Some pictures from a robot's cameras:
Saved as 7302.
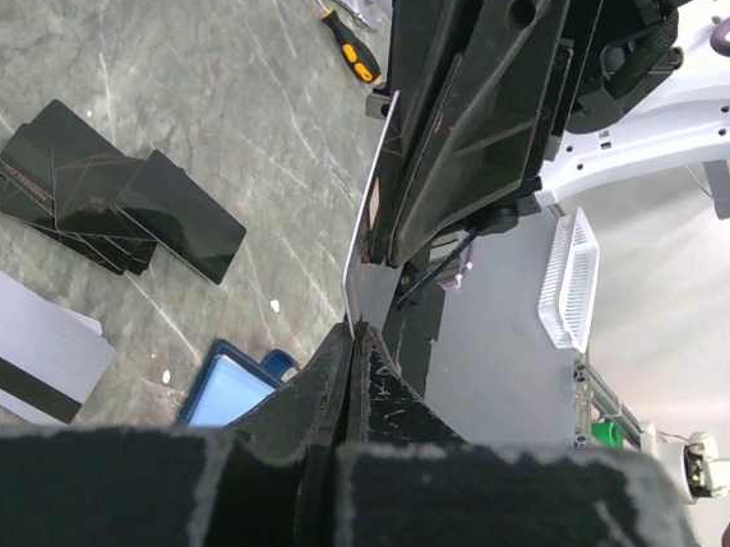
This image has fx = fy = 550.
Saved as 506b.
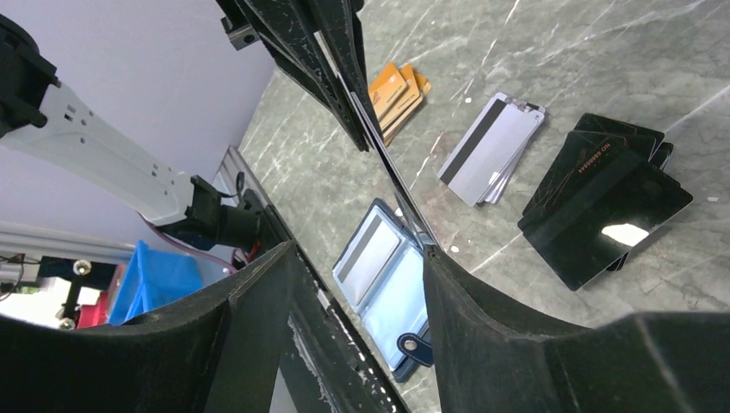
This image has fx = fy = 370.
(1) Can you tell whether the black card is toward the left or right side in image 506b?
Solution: right
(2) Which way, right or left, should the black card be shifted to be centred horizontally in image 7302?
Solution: right
